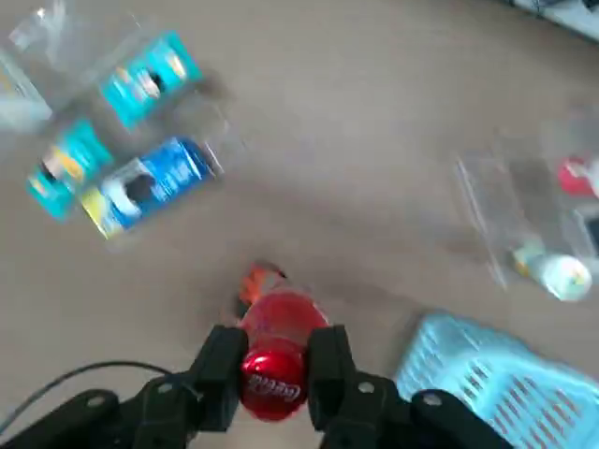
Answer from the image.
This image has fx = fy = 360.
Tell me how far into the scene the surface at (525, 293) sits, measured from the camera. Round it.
60 centimetres
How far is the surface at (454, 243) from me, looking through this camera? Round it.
59 centimetres
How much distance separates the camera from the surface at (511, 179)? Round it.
56 centimetres
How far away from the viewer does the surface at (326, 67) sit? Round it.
54 centimetres
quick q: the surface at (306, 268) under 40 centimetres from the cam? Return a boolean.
False
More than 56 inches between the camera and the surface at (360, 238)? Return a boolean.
False
